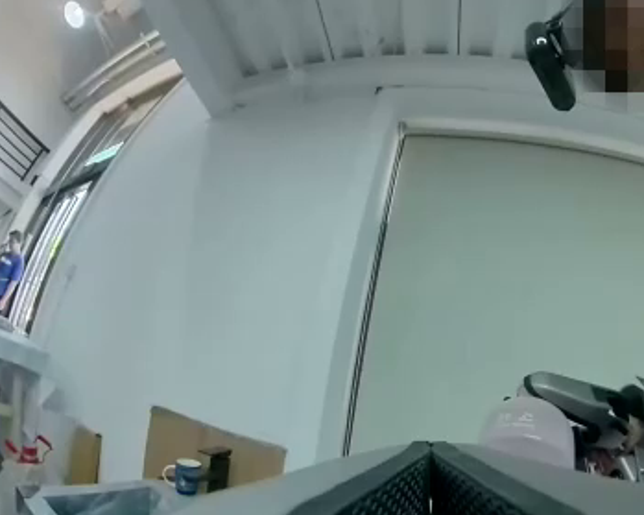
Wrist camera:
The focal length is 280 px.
Of point 390,139 and the point seen at 523,429, which lies nearer to the camera? Answer: the point seen at 523,429
What's the camera depth reading for point 430,379? Answer: 0.867 metres
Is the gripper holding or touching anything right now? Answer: It doesn't appear to be holding anything, as nothing is visible between the dark textured jaws at the bottom edge.
distance from camera to point 622,340? Answer: 0.629 metres
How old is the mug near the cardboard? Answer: I can't tell the mug's age from a photo.
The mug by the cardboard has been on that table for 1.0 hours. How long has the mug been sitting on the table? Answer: It has been there for 1.0 hours.
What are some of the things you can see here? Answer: A mug, cardboard, a large pale panel, a person, a railing, a light
Point 325,445 — depth? Answer: 0.737 metres
